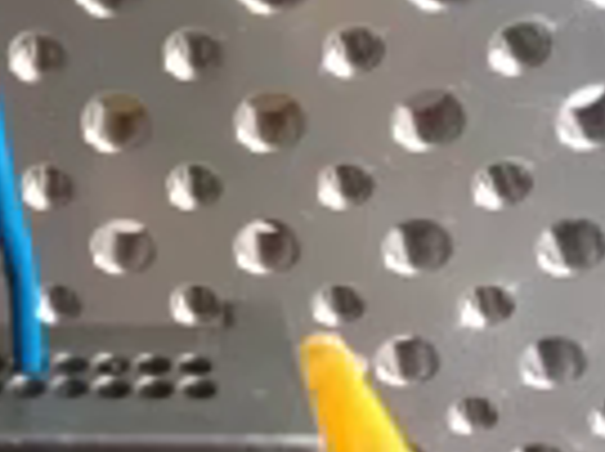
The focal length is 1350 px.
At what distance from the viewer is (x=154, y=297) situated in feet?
0.628

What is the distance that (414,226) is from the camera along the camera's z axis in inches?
7.51

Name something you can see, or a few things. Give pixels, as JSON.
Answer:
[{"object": "connector", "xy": [69, 427]}]

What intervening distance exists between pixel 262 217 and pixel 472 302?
0.034 meters

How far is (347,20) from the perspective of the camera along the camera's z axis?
6.65 inches

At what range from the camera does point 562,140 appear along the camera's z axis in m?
0.181

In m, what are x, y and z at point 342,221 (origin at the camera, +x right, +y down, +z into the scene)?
(0.005, -0.001, 0.186)

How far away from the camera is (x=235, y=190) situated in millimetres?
182

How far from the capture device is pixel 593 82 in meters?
0.176

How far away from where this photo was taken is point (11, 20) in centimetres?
16.6

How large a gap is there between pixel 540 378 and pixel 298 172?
5.0 centimetres

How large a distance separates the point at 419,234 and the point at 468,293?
0.42 inches

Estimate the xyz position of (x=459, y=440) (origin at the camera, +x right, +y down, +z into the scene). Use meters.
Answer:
(0.023, 0.032, 0.209)

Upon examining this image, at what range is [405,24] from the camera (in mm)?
170
